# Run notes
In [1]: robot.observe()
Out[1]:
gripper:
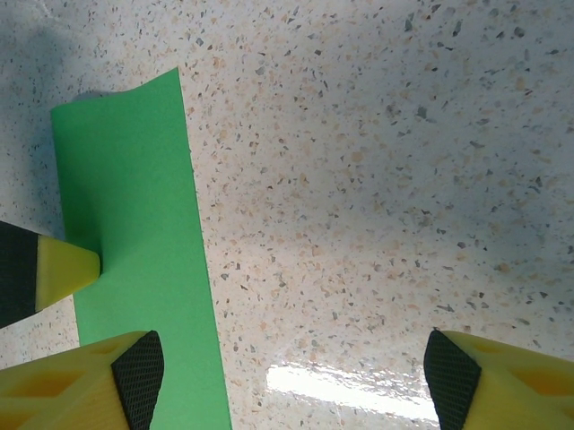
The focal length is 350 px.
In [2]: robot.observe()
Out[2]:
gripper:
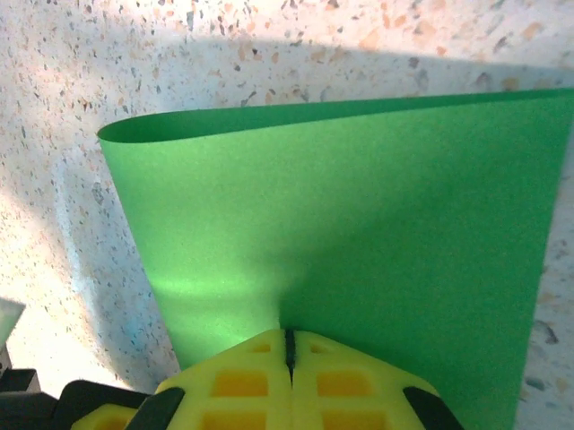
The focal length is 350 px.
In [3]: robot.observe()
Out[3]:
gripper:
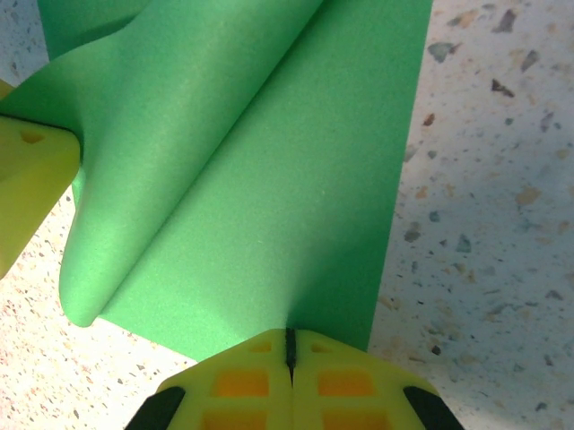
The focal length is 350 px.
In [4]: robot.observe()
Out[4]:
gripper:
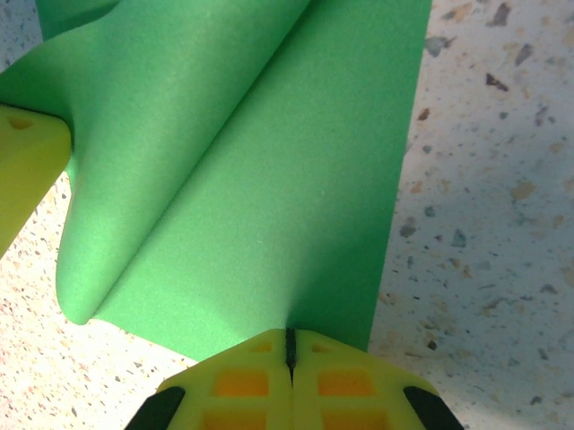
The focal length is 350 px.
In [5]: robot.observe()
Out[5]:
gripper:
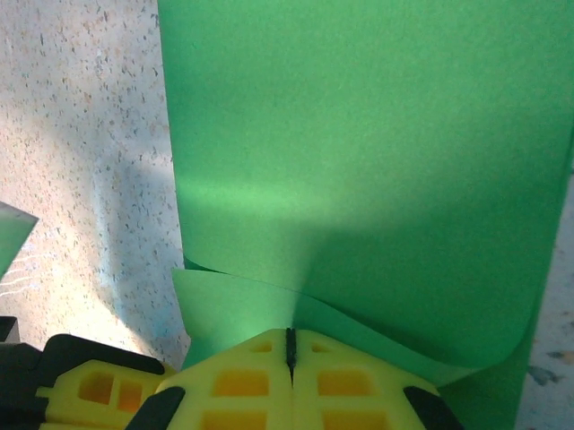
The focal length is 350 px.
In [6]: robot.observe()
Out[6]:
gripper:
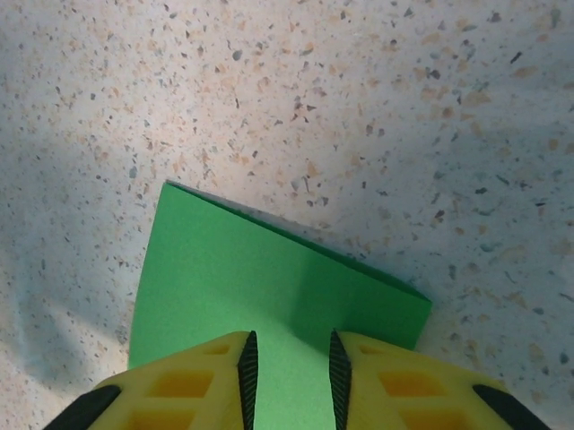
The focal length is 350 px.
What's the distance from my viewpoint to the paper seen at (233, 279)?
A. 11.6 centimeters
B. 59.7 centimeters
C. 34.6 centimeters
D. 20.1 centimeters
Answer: A
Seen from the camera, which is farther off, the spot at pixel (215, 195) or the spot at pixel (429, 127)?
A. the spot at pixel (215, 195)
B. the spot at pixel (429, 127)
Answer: A
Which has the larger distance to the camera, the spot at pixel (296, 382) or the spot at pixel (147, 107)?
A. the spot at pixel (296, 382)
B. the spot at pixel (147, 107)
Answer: B
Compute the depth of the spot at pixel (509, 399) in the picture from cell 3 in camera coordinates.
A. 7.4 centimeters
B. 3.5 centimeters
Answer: A
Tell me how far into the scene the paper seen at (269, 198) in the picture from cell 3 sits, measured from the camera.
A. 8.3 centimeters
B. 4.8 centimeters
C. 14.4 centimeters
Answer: A
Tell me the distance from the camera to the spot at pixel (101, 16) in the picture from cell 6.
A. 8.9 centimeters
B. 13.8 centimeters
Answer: B
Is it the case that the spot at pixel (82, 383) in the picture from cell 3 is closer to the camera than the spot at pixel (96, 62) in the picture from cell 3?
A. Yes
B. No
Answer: B
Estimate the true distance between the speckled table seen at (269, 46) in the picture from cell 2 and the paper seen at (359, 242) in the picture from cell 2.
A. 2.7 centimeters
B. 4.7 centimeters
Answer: B
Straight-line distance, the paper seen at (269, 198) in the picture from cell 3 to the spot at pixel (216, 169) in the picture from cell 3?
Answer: 1.5 centimeters.
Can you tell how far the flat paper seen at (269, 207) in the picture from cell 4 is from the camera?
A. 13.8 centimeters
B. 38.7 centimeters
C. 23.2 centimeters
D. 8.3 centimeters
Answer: D
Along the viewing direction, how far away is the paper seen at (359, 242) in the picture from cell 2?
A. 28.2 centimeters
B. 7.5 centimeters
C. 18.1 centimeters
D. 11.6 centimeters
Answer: B
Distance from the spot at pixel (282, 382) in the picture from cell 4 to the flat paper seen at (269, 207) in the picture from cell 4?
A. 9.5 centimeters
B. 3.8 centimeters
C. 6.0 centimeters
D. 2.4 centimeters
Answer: B
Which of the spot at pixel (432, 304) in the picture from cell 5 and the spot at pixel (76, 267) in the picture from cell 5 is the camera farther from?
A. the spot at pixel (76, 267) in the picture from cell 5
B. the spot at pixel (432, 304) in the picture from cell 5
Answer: A
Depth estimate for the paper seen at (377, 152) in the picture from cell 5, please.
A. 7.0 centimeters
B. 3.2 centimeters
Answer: A
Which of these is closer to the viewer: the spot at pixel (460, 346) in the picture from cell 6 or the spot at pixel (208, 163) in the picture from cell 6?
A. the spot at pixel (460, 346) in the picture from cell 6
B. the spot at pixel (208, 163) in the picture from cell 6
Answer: A
